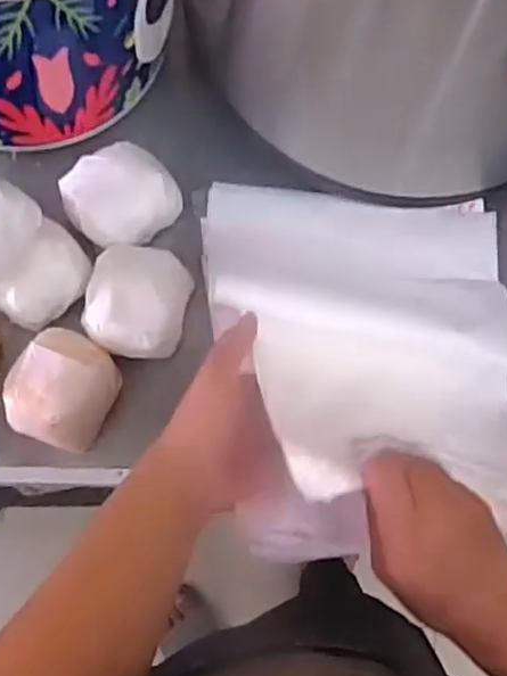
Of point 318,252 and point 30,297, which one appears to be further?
point 318,252

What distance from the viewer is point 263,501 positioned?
57.4 cm

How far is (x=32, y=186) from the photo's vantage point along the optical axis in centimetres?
68.3

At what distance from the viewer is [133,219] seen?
2.058 ft

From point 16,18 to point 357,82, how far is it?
24.2 centimetres

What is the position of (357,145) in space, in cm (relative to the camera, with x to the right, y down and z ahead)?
(8.5, -15.2, 64.0)

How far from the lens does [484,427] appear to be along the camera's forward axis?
56.8 centimetres

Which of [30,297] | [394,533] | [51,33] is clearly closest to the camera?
[394,533]

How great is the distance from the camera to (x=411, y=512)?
0.449 meters

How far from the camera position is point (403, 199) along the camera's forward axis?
67.9 cm

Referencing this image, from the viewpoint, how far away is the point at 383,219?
69.4 centimetres

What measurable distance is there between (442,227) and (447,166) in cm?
5.1

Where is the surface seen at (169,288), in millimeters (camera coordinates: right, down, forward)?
(-66, -36, 602)

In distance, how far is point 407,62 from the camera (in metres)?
0.583

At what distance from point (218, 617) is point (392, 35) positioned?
1.055m

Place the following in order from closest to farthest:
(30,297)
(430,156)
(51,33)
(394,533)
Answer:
(394,533) → (51,33) → (30,297) → (430,156)

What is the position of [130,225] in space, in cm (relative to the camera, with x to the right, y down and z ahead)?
(-9.9, -8.6, 63.0)

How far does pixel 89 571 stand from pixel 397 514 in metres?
0.190

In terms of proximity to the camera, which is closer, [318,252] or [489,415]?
[489,415]

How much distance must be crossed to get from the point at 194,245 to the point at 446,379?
0.238m

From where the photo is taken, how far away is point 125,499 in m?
0.447

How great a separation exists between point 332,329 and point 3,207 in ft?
0.860

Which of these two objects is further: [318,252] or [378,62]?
[318,252]
